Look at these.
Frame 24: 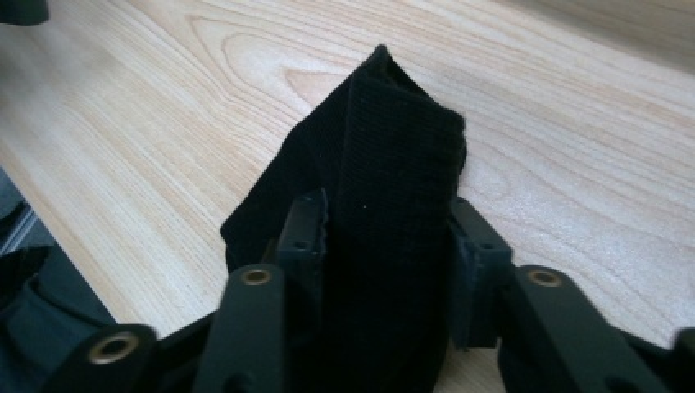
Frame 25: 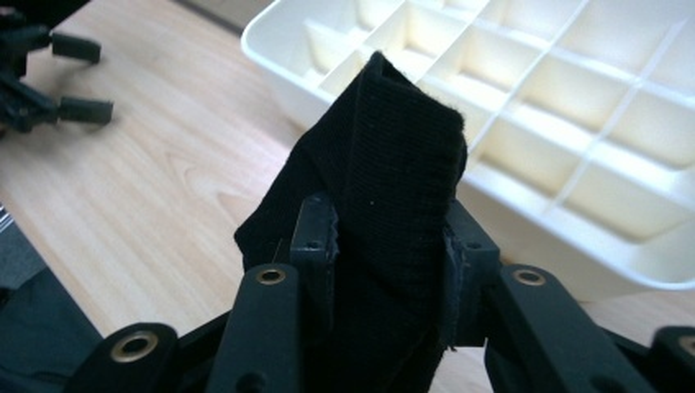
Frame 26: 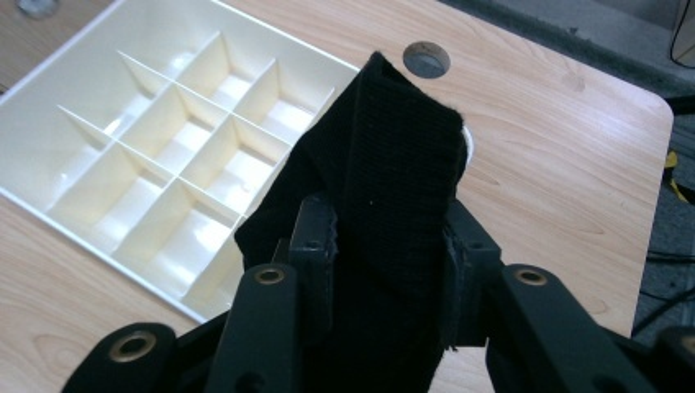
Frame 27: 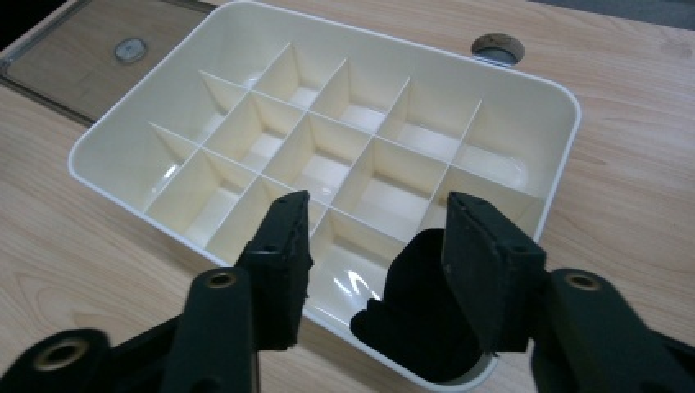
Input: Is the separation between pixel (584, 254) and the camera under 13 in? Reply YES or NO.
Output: YES
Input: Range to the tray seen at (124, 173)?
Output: 11.0 in, roughly.
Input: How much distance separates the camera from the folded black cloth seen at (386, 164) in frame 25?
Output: Somewhere near 3.1 in.
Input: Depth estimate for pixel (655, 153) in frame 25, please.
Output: It's 9.4 in away.
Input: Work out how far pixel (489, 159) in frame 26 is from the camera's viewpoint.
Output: It's 12.9 in away.
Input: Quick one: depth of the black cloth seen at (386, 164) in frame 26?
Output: The black cloth seen at (386, 164) in frame 26 sits about 3.0 in away.
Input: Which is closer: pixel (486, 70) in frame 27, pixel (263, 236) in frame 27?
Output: Pixel (263, 236) in frame 27, it seems.
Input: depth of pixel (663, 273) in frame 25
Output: Depth: 6.7 in.
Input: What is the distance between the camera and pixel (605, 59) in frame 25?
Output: Approximately 10.8 in.
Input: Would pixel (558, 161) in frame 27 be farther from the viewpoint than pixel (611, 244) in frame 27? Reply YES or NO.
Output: NO
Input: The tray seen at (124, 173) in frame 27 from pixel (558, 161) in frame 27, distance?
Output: They're about 12.1 in apart.
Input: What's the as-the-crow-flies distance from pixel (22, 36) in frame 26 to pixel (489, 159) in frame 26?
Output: The distance is about 18.4 in.
